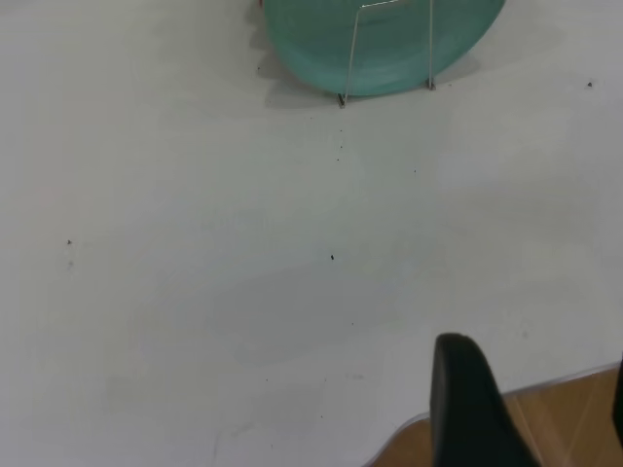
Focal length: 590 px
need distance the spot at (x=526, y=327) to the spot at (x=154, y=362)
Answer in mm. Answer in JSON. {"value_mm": 274}
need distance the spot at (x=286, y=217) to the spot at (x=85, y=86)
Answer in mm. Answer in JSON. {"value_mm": 238}
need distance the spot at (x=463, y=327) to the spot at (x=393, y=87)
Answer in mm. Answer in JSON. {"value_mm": 227}
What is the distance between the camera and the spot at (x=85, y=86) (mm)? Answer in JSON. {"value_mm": 560}
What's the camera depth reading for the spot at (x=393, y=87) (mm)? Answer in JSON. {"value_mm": 536}
